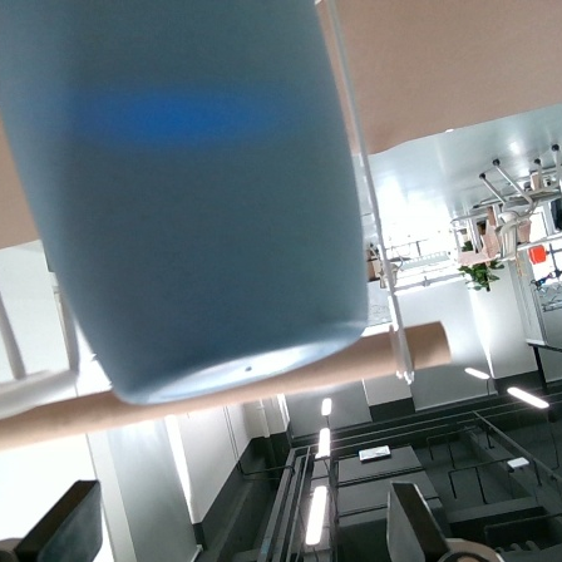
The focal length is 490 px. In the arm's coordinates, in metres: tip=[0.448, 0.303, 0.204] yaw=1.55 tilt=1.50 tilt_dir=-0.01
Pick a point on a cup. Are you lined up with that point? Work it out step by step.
Cup: pixel (174, 188)
Spot straight below the gripper: (226, 399)
Error right in the picture ≈ 0.011 m (measured in the arm's xy plane; from this camera angle, the point appears left of the landing spot)
Error up in the picture ≈ 0.074 m
Picture right, in the arm's axes = (cos(yaw), sin(yaw)) = (cos(1.55), sin(1.55)) = (0.021, 1.000)
Picture up, in the arm's axes = (-sin(yaw), cos(yaw)) = (-1.000, 0.021)
Move = error right × picture right + error up × picture up = 0.011 × (0.021, 1.000) + 0.074 × (-1.000, 0.021) = (-0.074, 0.013) m
Goal = tip + move = (0.448, 0.303) + (-0.074, 0.013) = (0.374, 0.316) m
Distance to move = √((-0.074)² + 0.013²) = 0.075 m
Lined up (within 0.02 m)? 0.075 ≥ 0.02, so no
